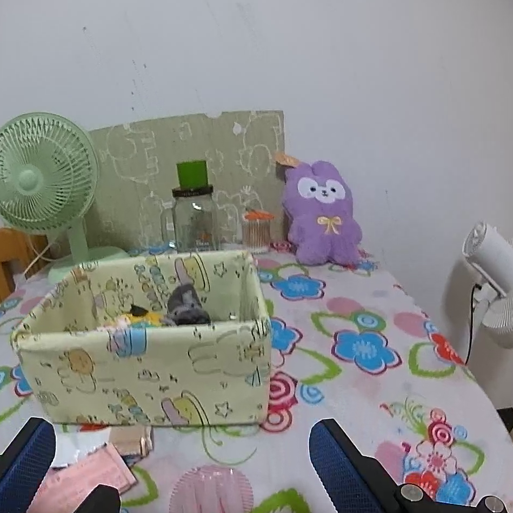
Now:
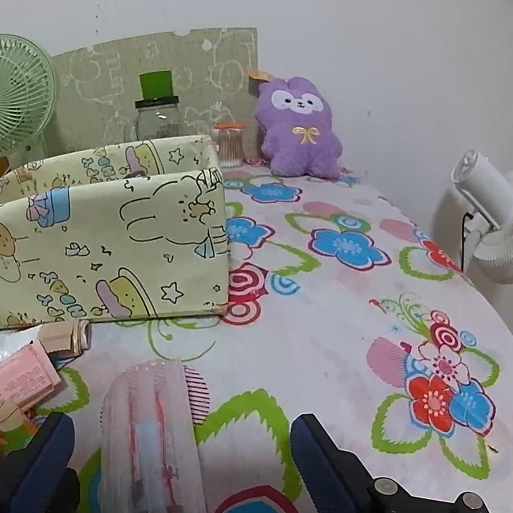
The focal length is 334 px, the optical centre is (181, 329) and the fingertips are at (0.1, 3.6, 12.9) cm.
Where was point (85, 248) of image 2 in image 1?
[155, 375]
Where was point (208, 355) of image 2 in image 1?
[251, 460]
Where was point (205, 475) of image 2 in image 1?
out of view
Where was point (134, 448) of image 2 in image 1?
out of view
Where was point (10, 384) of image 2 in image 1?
[91, 480]
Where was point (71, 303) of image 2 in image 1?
[138, 412]
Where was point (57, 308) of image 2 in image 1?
[125, 415]
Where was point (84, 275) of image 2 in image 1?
[152, 394]
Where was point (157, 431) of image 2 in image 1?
out of view
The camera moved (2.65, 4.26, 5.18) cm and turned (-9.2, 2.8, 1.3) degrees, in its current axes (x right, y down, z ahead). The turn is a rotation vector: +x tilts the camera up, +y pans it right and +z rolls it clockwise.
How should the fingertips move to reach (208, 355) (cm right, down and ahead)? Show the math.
Match in image 1: (251, 460)
Lens distortion: too large to triangulate
Estimated depth ~ 19.4 cm
Right of the camera = (x - centre x) * depth / focal length = (208 - 181) * 19.4 / 334 = 1.6 cm
Down from the camera = (y - centre y) * depth / focal length = (355 - 329) * 19.4 / 334 = 1.5 cm
Offset = (right, down, depth) - fingertips = (1.6, 1.5, 19.4) - (0.1, 3.6, 12.9) = (1.5, -2.1, 6.5) cm
Is that point where the fingertips would close? no
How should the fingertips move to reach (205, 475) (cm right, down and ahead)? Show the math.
Match in image 1: out of view, so can't triangulate
Estimated depth ~ 13.7 cm
Right of the camera ~ 1.0 cm
Down from the camera ~ 6.4 cm
Offset = (right, down, depth) - fingertips = (1.0, 6.4, 13.7) - (0.1, 3.6, 12.9) = (0.9, 2.8, 0.8) cm
Is that point where the fingertips would close? no
